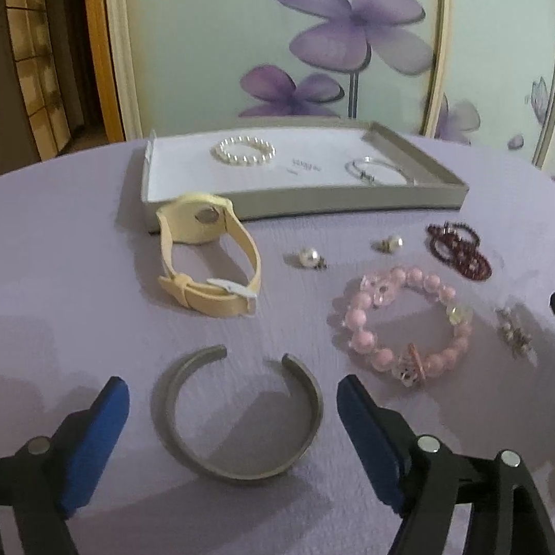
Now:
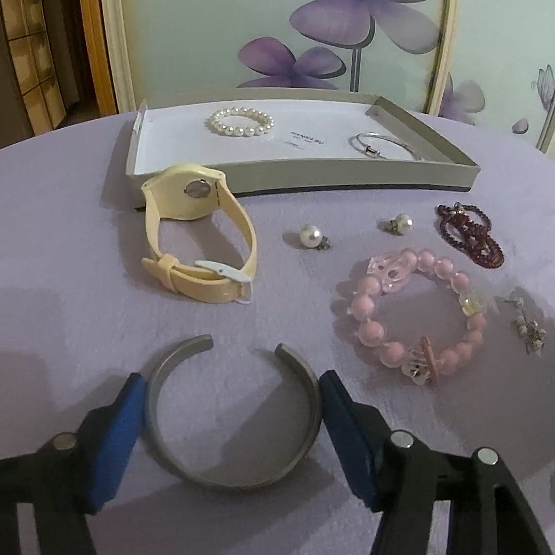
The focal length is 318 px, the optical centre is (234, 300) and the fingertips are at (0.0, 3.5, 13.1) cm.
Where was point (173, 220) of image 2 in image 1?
[184, 243]
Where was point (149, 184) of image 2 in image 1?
[163, 211]
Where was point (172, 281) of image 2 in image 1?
[186, 297]
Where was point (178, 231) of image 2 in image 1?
[189, 253]
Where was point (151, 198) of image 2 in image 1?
[165, 224]
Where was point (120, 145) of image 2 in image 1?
[131, 172]
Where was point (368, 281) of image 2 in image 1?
[360, 296]
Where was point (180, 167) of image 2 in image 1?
[191, 195]
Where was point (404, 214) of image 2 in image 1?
[395, 235]
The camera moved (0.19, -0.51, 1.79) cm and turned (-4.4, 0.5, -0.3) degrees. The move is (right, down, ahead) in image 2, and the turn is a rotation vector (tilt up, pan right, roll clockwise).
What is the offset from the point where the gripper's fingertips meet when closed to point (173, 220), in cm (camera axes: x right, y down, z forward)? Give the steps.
Same point in image 1: (184, 243)
Lens distortion: small
Corrected for the turn = (184, 243) rotated by (4.4, -0.5, 0.3) degrees = (181, 217)
Disparity in x = 181 - 173 = 8 px, too small to triangulate
Depth: about 19.0 cm
Right of the camera: about -3.8 cm
Down from the camera: about -4.9 cm
Offset = (right, down, depth) - fingertips = (-3.8, -4.9, 19.0) - (0.0, 3.5, 13.1) = (-3.8, -8.4, 5.9) cm
Would the fingertips close on that exact spot? no
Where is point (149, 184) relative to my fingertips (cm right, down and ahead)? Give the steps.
Same point in image 1: (163, 211)
Lens distortion: too large to triangulate
Depth: about 16.1 cm
Right of the camera: about -4.7 cm
Down from the camera: about -6.3 cm
Offset = (right, down, depth) - fingertips = (-4.7, -6.3, 16.1) - (0.0, 3.5, 13.1) = (-4.7, -9.8, 3.0) cm
Would the fingertips close on that exact spot? no
